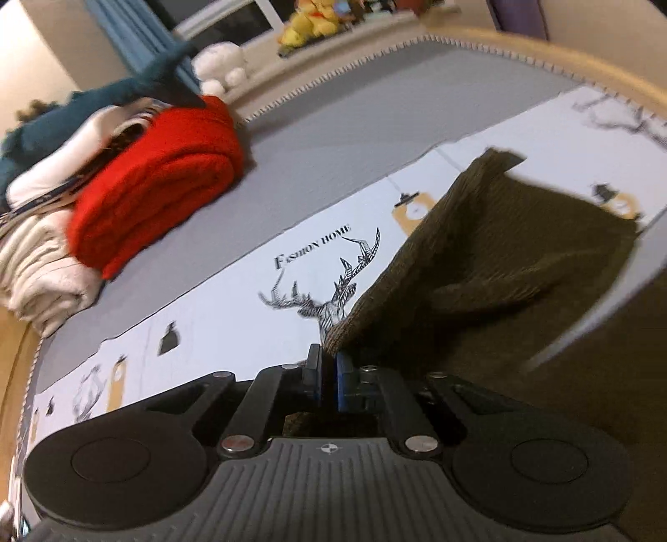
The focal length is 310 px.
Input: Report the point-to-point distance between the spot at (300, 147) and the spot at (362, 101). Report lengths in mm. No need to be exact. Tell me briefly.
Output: Best guess: 226 mm.
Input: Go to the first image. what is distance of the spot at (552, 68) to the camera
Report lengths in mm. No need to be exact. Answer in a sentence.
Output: That's 470 mm.
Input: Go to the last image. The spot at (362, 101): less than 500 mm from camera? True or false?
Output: False
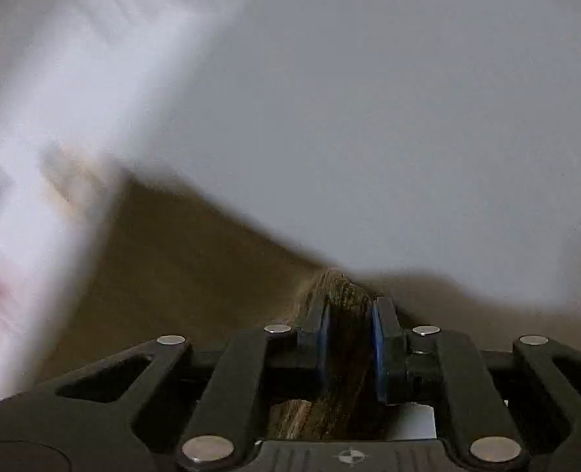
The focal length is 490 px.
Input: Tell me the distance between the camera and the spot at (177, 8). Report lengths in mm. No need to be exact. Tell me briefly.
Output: Roughly 432 mm.
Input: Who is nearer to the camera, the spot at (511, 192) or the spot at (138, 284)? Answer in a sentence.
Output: Pretty sure it's the spot at (511, 192).
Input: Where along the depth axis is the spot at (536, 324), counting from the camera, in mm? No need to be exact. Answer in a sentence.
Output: It's roughly 193 mm from the lens.
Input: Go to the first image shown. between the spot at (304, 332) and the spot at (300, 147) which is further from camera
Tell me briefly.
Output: The spot at (300, 147), I'd say.
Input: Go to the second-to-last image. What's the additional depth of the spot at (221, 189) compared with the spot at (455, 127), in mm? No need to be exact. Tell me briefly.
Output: 247 mm behind.
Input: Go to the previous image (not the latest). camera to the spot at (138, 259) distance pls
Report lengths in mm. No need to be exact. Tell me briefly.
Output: Looks like 784 mm.
